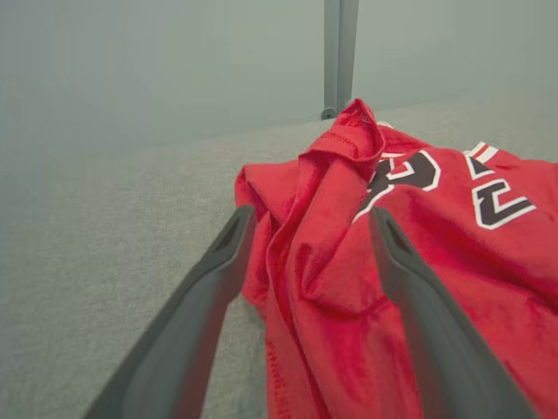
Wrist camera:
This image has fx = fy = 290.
The camera sees point (179, 94) at a depth of 55.7 cm.
The vector from point (14, 323) to point (179, 94) has a length of 47.9 cm.
The camera is separated from point (453, 324) by 6.1 cm.
The distance from the camera to point (139, 192) is 26.3 cm.
Point (453, 324) lies at a distance from point (139, 192) of about 26.4 cm.
Of point (389, 60) and point (14, 323), the lower depth value goes to point (14, 323).
